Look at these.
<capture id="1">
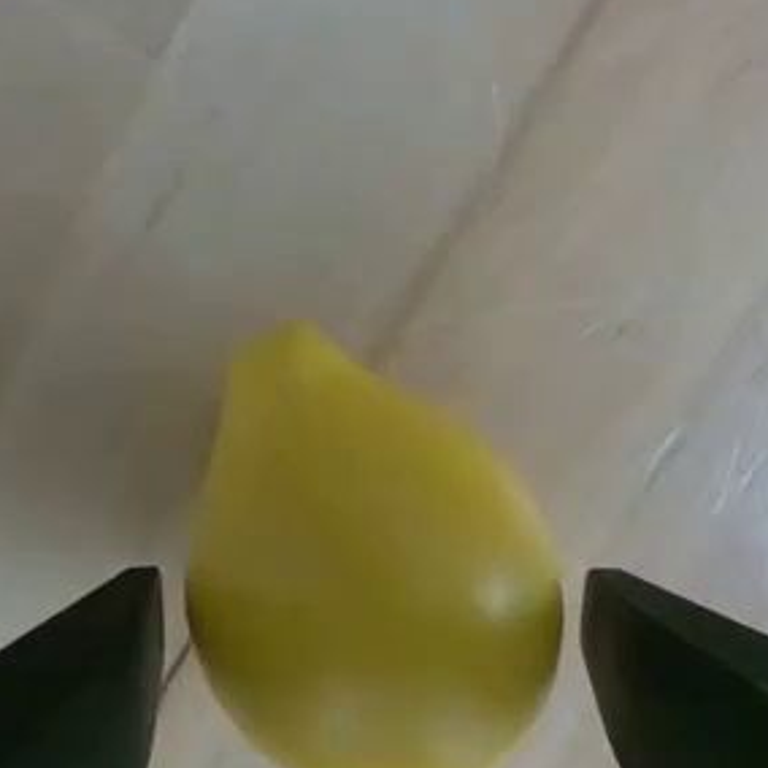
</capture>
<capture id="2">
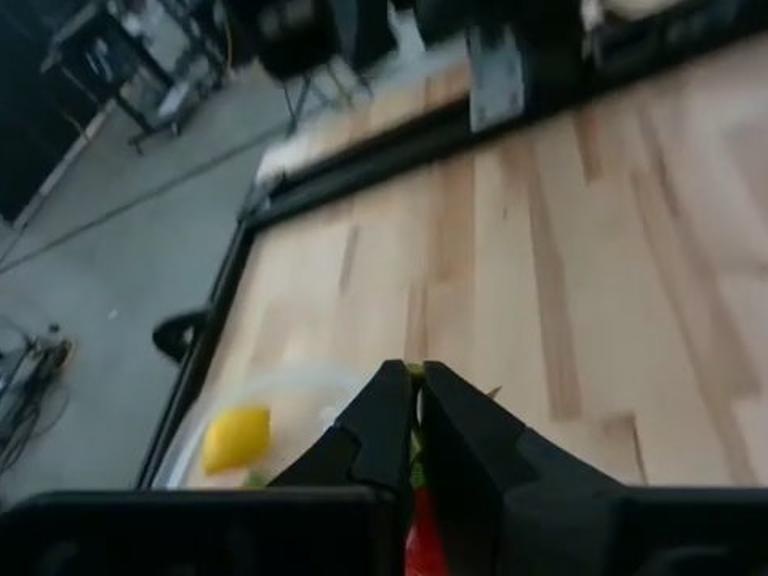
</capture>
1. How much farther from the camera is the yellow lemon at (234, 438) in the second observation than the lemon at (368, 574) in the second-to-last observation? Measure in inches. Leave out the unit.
10.6
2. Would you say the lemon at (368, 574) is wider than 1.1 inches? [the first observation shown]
yes
